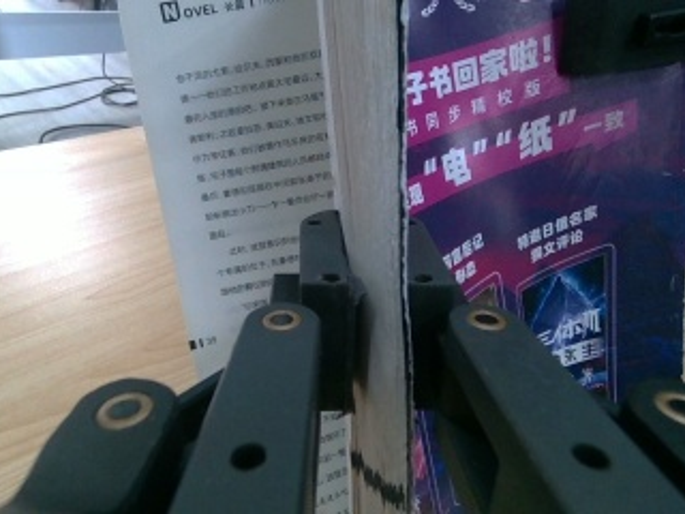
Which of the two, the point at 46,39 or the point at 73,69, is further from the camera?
The point at 73,69.
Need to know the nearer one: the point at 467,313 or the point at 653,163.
The point at 467,313.
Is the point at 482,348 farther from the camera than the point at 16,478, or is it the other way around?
The point at 16,478.
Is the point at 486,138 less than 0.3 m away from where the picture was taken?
Yes.
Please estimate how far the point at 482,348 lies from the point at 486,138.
0.100 m.
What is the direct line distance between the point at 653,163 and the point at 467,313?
0.134 m.
